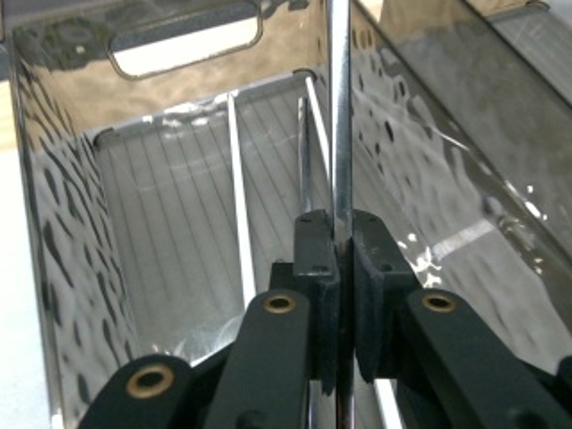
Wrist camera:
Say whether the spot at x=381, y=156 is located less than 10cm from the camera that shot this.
No.

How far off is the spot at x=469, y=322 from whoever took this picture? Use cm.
Approx. 6.4cm.

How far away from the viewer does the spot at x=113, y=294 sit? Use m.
Approx. 0.174m.

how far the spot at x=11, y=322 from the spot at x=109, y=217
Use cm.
Approx. 6.6cm.

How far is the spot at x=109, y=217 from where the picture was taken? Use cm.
Approx. 21.3cm.

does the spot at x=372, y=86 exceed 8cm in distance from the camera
Yes.

